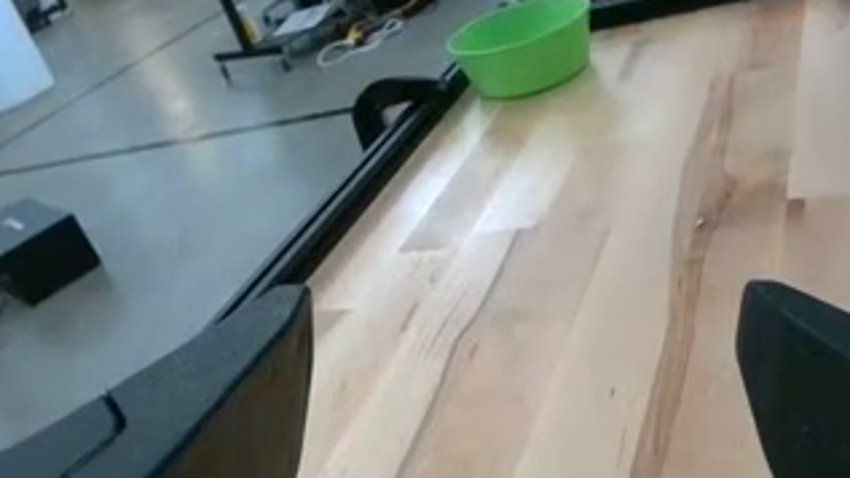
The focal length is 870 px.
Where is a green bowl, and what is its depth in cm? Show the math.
Position in the image: (521, 49)
Opposite edges: (461, 69), (588, 27)
Size in the image = sqrt((588 - 461)**2 + (69 - 27)**2) = 134 px
Real size ~ 10.8 cm
Depth = focal length * real size / size in the image = 870 * 10.8 / 134 = 70.1 cm
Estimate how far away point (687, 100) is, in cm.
58.6
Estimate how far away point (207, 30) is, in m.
5.338
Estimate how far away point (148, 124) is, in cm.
448.4
